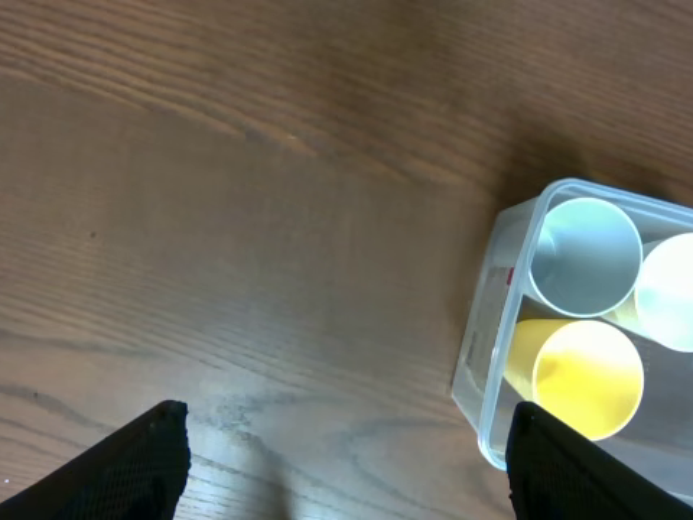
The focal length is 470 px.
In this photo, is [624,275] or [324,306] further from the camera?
[324,306]

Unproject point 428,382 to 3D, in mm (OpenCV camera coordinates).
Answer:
(66, 99, 381)

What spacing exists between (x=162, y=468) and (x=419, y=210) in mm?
316

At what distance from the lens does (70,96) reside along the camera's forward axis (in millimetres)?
352

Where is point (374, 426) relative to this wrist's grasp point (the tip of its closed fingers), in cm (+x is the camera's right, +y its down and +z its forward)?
(2.5, 10.1, 28.3)

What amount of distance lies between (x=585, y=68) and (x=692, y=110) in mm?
101

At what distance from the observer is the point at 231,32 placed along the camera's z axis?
0.362 meters

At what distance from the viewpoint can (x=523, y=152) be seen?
0.384 meters

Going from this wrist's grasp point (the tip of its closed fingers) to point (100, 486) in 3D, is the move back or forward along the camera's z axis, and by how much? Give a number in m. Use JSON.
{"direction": "back", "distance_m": 0.030}

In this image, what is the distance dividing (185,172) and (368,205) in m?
0.145

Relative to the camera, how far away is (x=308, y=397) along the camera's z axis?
1.223 ft

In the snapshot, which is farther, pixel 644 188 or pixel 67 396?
pixel 644 188

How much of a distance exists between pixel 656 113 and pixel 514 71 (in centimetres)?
12.7

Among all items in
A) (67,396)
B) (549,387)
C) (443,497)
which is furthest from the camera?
(443,497)

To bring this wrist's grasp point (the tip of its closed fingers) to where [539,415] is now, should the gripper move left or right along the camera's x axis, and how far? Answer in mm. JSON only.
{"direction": "right", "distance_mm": 37}

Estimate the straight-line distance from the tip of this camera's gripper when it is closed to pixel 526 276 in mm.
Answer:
226

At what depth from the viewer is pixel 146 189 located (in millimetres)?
358

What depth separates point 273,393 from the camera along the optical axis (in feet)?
1.215

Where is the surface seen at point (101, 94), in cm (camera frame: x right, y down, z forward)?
(-18.7, -12.6, 35.4)

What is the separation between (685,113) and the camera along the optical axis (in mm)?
396

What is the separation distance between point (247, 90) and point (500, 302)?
9.65 inches

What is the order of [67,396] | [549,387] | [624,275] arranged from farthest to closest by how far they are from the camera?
[67,396]
[549,387]
[624,275]

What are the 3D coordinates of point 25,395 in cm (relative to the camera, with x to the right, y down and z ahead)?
(-24.6, 10.4, 35.3)

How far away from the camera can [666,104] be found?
15.52 inches

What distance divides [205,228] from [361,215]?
4.81 inches

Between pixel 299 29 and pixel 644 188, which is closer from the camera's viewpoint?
pixel 299 29

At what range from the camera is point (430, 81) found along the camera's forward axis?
0.376 meters
